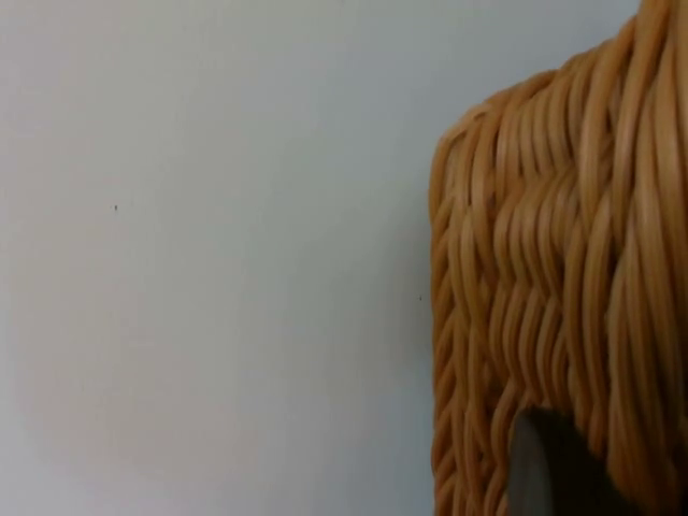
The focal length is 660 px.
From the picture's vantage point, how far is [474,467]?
0.14m

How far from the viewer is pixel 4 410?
0.18 meters

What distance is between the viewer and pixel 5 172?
0.17 meters

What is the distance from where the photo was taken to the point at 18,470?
0.18 m

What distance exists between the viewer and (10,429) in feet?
0.59

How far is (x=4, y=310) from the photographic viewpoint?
177 mm

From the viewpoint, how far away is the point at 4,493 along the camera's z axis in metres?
0.18

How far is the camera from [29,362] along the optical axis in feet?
0.59
